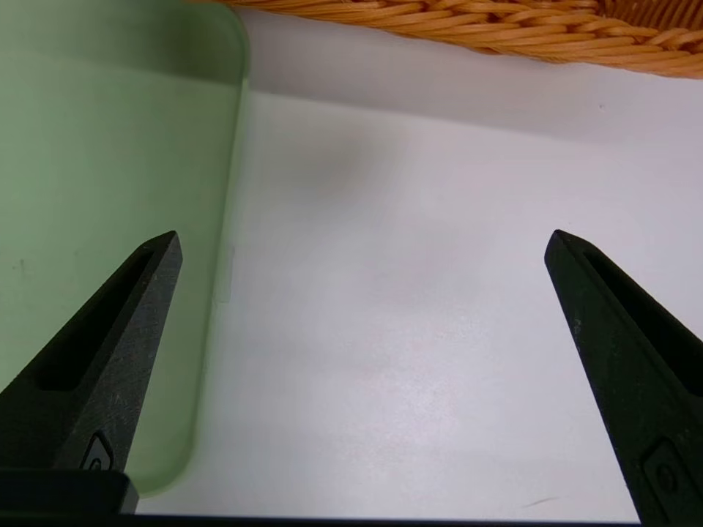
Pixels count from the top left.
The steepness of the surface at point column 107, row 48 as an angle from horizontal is 1 deg.
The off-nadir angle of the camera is 6 deg.
